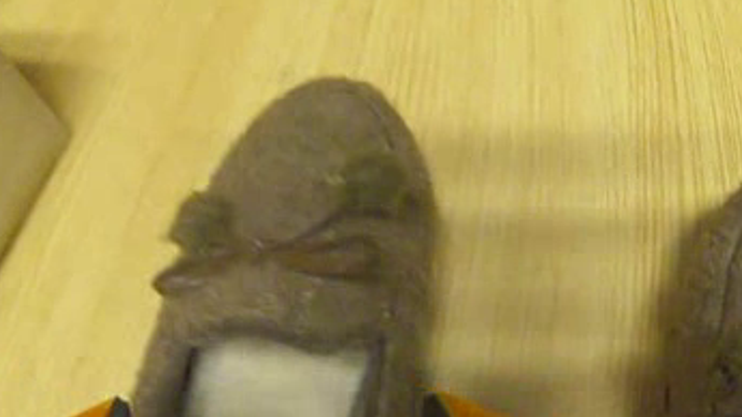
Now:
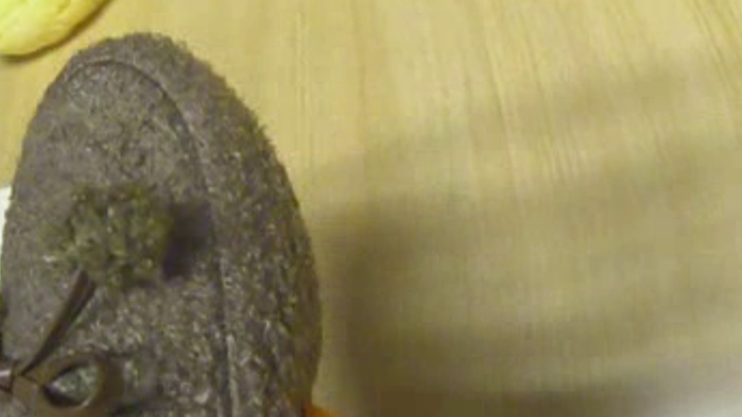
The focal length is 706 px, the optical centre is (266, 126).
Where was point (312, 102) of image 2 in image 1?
out of view
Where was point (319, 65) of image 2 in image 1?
out of view
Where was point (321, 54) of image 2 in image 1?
out of view
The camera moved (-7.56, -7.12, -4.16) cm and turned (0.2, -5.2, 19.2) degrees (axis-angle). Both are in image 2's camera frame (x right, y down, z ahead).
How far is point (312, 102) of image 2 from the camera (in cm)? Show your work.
Match in image 1: out of view, so can't triangulate
Depth ≈ 45.5 cm
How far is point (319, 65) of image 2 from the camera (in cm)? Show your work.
Match in image 1: out of view, so can't triangulate
Depth ≈ 46.7 cm
